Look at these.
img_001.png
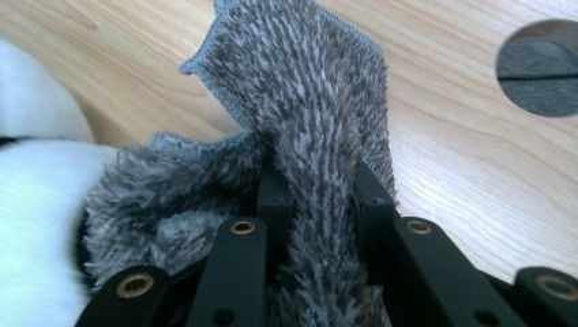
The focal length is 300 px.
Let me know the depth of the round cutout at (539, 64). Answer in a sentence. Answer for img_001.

The round cutout at (539, 64) lies at roughly 15 cm from the camera.

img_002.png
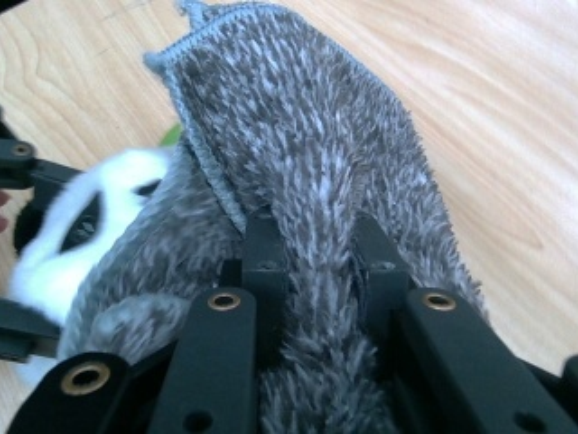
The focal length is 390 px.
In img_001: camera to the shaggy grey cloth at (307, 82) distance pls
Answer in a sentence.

The distance from the camera to the shaggy grey cloth at (307, 82) comes out to 9 cm.

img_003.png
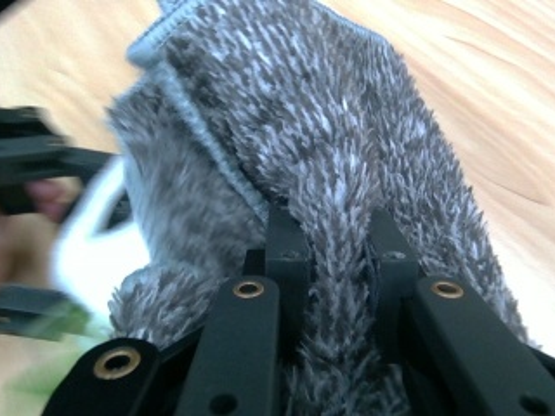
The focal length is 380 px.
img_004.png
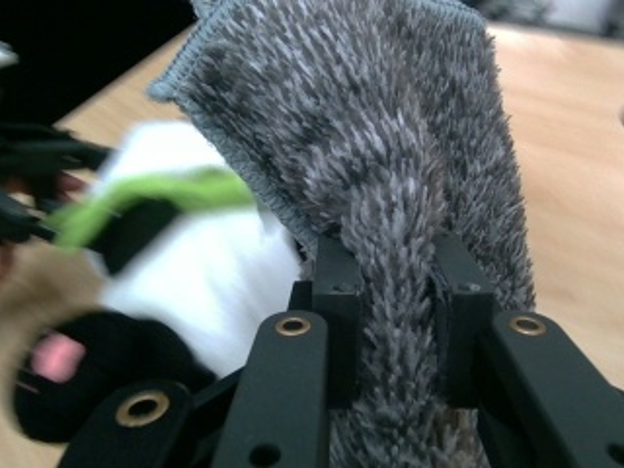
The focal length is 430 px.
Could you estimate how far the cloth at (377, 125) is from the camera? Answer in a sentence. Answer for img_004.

The cloth at (377, 125) sits 9 cm from the camera.

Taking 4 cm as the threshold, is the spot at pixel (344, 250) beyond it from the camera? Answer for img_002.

Yes.

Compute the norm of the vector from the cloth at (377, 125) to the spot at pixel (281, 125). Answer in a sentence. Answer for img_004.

A straight line from the cloth at (377, 125) to the spot at pixel (281, 125) would be 2 cm long.

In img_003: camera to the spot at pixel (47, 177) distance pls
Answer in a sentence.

From where the picture was taken, the spot at pixel (47, 177) is about 18 cm away.

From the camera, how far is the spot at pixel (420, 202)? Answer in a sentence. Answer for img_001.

The spot at pixel (420, 202) appears at a camera distance of 15 cm.

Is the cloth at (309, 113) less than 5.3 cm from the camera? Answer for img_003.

No.

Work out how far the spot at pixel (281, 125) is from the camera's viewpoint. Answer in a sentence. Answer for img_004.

Relative to the camera, the spot at pixel (281, 125) sits at a depth of 9 cm.

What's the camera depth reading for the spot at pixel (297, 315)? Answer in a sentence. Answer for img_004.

The spot at pixel (297, 315) is at a depth of 7 cm.

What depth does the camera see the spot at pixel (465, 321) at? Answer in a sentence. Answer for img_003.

The depth of the spot at pixel (465, 321) is 6 cm.

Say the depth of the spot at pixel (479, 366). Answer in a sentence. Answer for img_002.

The distance from the camera to the spot at pixel (479, 366) is 6 cm.

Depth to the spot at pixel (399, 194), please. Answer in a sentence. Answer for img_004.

The z-distance from the camera to the spot at pixel (399, 194) is 9 cm.

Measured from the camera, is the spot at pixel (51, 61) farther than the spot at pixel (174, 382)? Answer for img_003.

Yes.

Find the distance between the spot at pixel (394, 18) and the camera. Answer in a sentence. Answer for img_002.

The estimated depth of the spot at pixel (394, 18) from the camera is 29 cm.

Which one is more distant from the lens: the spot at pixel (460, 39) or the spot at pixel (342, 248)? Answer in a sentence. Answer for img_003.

Comparing how far the spot at pixel (460, 39) and the spot at pixel (342, 248) are from the camera, the farther is the spot at pixel (460, 39).

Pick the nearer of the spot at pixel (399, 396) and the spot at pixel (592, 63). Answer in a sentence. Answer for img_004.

Of the spot at pixel (399, 396) and the spot at pixel (592, 63), the camera is closer to the spot at pixel (399, 396).

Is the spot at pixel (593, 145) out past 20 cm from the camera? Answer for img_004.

Yes.

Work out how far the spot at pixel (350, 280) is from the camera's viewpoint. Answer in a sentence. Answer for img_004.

The spot at pixel (350, 280) is at a depth of 8 cm.

